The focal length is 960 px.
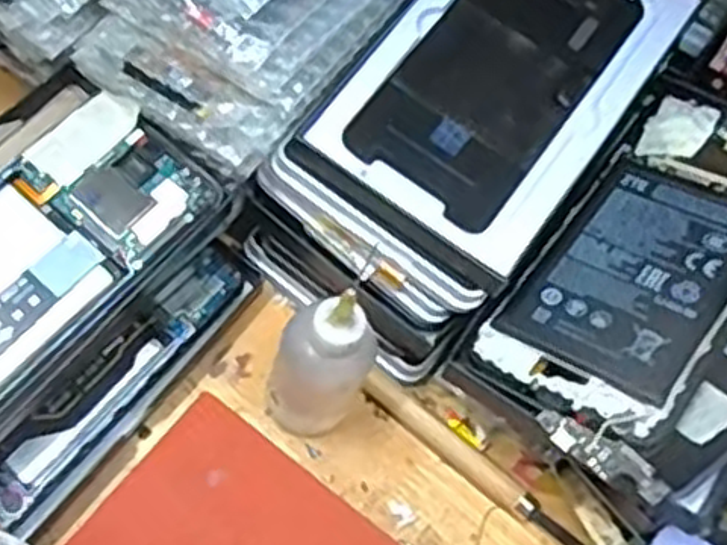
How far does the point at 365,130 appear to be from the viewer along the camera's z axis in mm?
388

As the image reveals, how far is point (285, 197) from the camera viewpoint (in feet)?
1.331

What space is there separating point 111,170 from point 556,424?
0.646 ft

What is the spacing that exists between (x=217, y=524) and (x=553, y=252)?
174mm

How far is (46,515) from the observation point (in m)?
0.370

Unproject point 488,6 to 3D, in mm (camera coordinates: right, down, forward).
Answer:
(50, -112, 421)

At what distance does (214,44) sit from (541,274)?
15.5 centimetres

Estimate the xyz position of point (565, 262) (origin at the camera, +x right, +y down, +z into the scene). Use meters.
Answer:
(0.076, -0.004, 0.396)

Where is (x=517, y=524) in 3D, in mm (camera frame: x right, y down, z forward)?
(60, 104, 416)

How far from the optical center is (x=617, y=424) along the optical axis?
358 mm

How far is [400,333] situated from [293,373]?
0.181ft

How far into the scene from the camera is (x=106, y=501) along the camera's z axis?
1.255 ft

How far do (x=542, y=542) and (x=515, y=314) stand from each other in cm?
10.0

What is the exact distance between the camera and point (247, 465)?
40.0 centimetres

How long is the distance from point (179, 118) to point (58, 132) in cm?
5.5

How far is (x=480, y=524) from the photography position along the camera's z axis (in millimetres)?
413

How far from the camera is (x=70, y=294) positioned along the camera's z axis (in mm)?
355

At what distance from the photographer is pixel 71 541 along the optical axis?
37.2 cm
